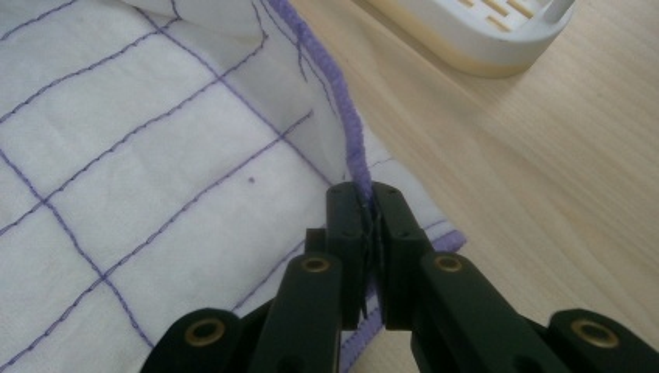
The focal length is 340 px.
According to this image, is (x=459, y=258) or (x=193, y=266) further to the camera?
(x=193, y=266)

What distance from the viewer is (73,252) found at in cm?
13.3

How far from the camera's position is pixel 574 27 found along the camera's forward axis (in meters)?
0.186

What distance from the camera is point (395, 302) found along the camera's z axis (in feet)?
0.247

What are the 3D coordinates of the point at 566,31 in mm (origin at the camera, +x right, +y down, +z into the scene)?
(131, -85, 184)

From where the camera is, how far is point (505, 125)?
16.2 cm

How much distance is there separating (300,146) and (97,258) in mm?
93

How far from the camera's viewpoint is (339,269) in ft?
0.221

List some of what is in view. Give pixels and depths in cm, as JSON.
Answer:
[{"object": "purple hem", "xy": [352, 123], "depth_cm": 11.4}]

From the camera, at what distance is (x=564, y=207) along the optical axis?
0.148 m

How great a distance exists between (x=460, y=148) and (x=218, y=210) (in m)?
0.112

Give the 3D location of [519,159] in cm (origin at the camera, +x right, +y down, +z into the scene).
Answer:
(8.8, -1.2, 15.6)

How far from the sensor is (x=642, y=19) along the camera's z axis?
189 mm

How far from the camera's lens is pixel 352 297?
0.247ft

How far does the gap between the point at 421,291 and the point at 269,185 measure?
92mm

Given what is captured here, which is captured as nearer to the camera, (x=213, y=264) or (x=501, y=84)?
(x=213, y=264)

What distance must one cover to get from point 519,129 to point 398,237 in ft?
0.399

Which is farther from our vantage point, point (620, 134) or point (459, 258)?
point (620, 134)
